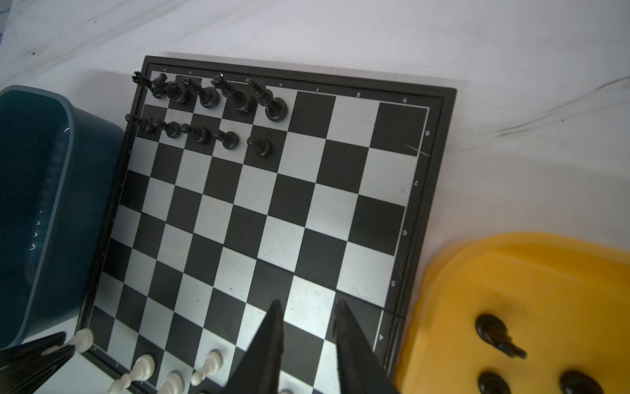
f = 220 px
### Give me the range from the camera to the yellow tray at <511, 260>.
16 cm

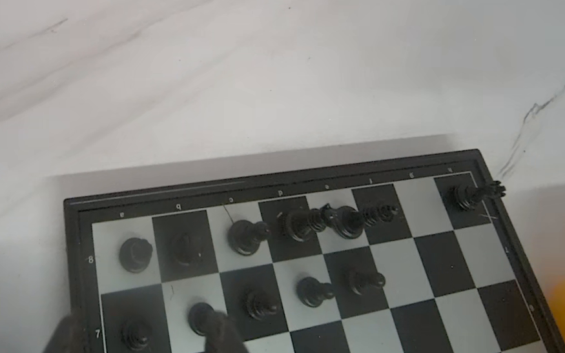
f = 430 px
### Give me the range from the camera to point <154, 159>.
29 cm

